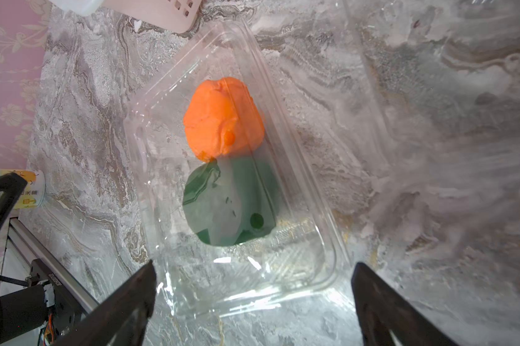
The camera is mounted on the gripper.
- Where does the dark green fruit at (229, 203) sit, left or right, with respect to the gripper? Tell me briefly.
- My answer: left.
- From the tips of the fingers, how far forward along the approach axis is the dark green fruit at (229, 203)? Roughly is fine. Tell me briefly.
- Looks like 0.05 metres.
